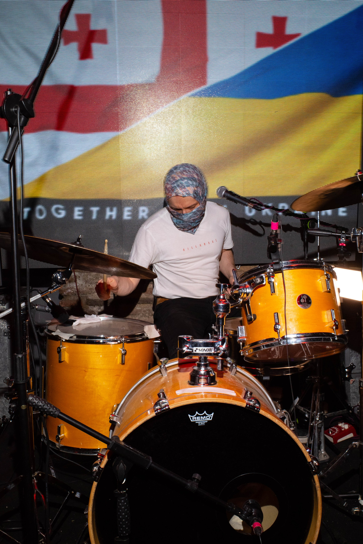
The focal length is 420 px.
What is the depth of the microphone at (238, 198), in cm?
172.0
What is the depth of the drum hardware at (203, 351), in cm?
114.8
